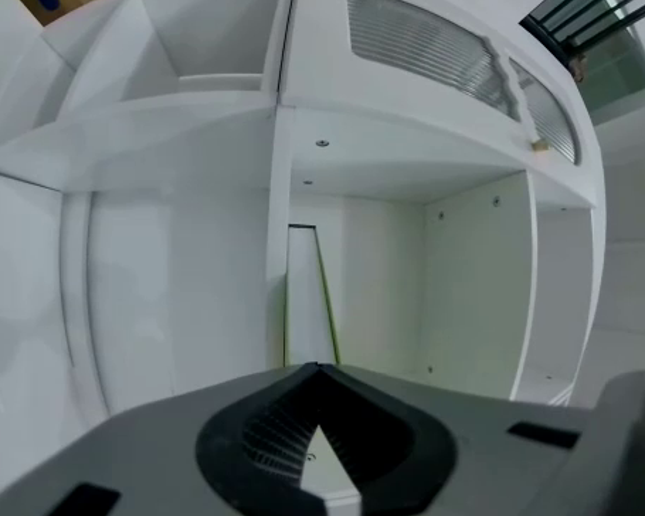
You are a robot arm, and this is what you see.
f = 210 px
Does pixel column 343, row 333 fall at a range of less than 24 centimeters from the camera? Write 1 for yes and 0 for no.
0
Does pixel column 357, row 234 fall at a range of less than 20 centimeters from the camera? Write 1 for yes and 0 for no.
0
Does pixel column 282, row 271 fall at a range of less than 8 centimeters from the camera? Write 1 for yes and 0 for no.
0
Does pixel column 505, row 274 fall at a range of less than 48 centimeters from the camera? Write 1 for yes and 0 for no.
1
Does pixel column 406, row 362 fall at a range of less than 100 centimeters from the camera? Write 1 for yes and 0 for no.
1
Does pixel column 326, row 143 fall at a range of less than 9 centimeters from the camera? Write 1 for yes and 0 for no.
0
